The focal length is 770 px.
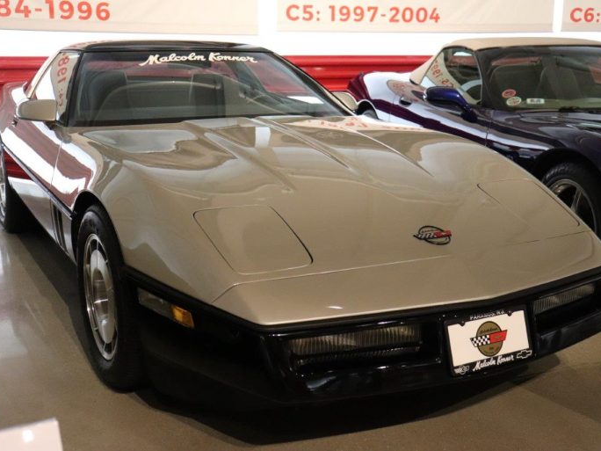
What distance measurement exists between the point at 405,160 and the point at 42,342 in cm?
144

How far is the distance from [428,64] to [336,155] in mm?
2352

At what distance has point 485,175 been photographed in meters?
2.58

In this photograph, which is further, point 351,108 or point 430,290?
point 351,108

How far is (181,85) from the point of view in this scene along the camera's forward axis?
128 inches

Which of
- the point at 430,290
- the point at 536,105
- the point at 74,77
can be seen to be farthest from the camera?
the point at 536,105

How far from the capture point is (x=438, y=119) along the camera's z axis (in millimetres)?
4129

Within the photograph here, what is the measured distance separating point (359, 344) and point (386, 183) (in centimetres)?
67

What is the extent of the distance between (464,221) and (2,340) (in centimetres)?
169

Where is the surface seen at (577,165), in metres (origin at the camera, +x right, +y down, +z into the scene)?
(1.15, -0.25, 3.23)

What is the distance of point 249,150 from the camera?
259 centimetres

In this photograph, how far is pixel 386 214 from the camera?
2.21 m

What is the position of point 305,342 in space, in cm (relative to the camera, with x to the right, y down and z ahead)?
(1, 28, 185)

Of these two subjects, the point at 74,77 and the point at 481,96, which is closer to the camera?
the point at 74,77

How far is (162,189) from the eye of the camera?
2.21 m

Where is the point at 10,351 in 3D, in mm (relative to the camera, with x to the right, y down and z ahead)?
(-1014, 439, 2675)

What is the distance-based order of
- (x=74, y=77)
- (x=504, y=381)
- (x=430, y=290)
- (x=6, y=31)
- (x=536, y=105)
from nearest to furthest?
(x=430, y=290) → (x=504, y=381) → (x=74, y=77) → (x=536, y=105) → (x=6, y=31)

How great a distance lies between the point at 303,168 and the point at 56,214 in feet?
3.36

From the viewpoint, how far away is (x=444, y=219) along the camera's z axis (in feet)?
7.33

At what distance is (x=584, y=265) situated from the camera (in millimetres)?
2215

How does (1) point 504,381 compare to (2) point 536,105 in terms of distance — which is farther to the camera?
(2) point 536,105

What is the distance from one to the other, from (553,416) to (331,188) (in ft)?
3.03

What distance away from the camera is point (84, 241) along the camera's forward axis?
2.46m
